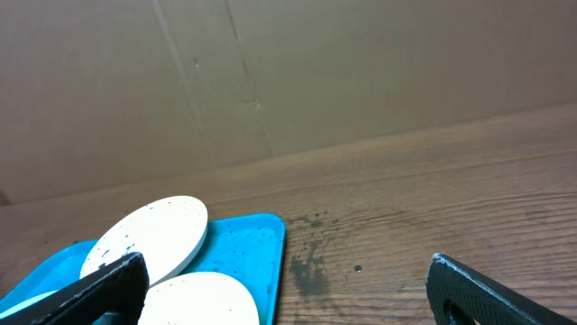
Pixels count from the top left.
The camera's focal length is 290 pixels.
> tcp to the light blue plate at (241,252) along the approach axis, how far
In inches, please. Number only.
9.0
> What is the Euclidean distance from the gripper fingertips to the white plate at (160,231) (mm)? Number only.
424
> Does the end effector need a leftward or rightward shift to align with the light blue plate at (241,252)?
left
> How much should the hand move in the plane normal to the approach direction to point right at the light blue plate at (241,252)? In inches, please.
left: 2.4 / down: 7.8
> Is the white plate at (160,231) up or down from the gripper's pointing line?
down
